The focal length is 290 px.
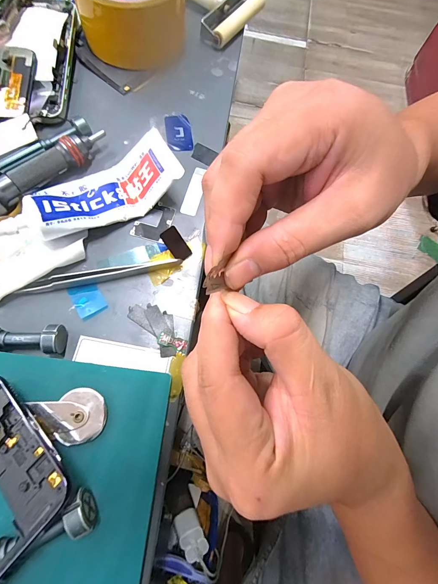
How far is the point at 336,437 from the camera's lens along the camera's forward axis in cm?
13.5

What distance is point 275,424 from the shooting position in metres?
0.135

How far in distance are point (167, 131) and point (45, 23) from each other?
0.490 feet

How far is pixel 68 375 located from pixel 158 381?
0.050 metres

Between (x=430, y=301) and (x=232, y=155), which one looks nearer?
(x=232, y=155)

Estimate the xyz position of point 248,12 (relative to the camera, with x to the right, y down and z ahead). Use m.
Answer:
(0.029, -0.276, 0.273)

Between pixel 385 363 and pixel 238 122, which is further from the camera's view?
pixel 238 122

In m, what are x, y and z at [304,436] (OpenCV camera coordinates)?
(0.037, 0.063, 0.133)

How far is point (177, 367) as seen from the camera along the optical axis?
18.8cm

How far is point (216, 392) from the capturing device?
13.0 cm

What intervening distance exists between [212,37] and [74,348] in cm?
30.7

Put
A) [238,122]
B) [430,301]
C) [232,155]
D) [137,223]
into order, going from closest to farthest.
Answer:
[232,155], [137,223], [430,301], [238,122]

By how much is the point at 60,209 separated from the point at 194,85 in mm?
178

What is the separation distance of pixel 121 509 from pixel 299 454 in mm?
95

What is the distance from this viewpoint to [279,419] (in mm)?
136

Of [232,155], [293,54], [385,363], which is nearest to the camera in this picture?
[232,155]

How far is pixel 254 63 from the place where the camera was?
4.110 feet

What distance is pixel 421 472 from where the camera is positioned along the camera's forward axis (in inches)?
9.71

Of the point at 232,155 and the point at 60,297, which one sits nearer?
the point at 232,155

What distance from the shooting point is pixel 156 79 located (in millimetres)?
257

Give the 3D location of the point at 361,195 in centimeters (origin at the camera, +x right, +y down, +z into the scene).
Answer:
(6.6, -4.5, 13.5)

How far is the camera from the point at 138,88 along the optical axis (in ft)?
0.822

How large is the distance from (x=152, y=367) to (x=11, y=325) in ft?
0.308
